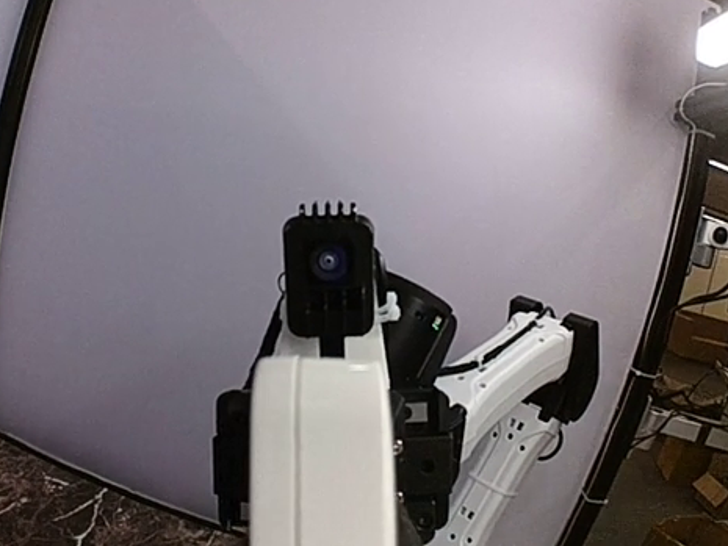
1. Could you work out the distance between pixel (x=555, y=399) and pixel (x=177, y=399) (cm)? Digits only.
52.8
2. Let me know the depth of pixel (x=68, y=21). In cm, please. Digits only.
68.4
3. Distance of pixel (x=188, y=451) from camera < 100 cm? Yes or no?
Yes
